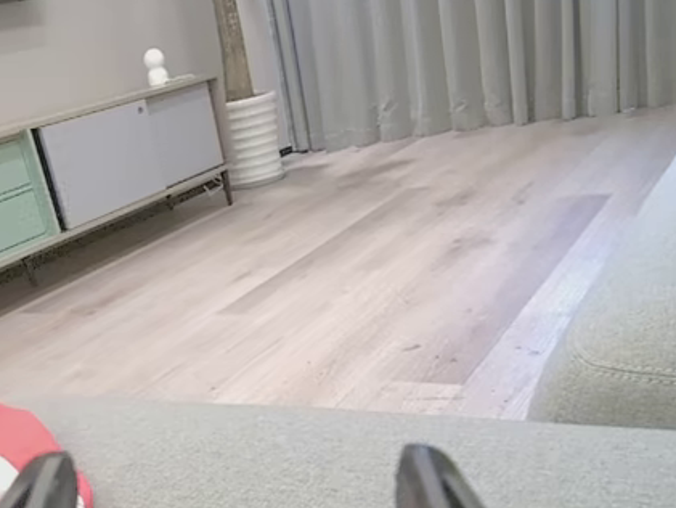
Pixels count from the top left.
Distance between the surface at <252, 229> and the surface at <564, 65> please
Give it in meters. -> 1.62
Guess how far the surface at <36, 148> is from the lens. Give it in meters. -> 2.37
Looking at this photo, what's the depth of the surface at <431, 473> (meters)? -> 0.10
Looking at this photo, what's the depth of the surface at <116, 179> (meters)? -> 2.63
